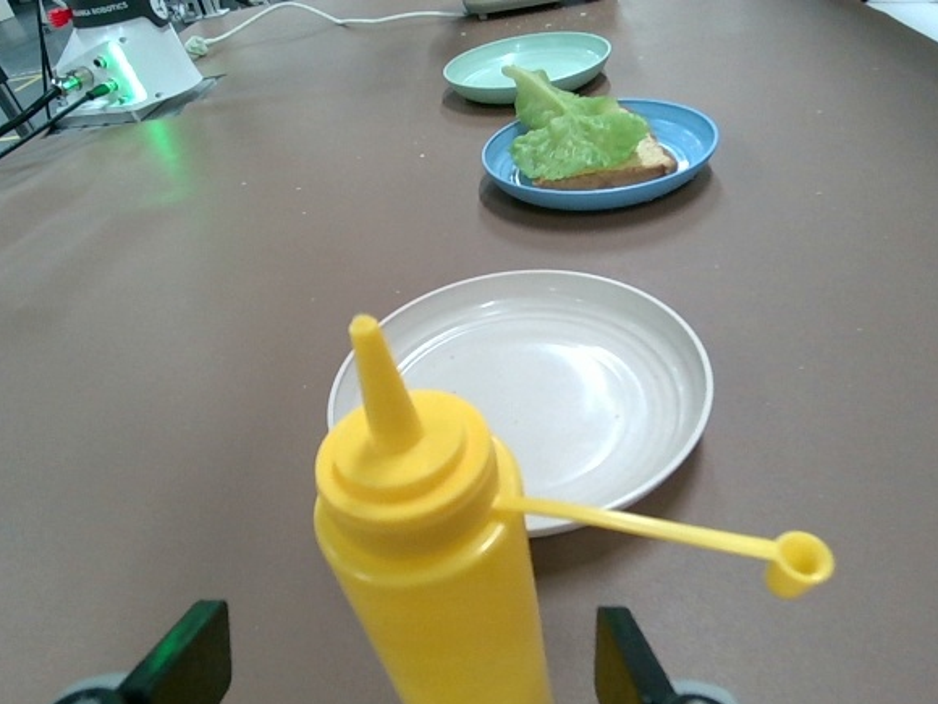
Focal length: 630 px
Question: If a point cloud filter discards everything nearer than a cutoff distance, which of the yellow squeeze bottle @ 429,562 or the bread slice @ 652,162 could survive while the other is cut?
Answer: the bread slice

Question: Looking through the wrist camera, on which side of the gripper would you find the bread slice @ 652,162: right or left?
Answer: right

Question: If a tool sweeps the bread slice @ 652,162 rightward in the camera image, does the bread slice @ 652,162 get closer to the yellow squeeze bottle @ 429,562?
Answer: no

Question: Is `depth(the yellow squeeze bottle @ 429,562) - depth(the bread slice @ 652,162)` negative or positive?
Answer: negative

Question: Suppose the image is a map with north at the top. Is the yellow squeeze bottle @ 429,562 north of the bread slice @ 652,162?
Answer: no

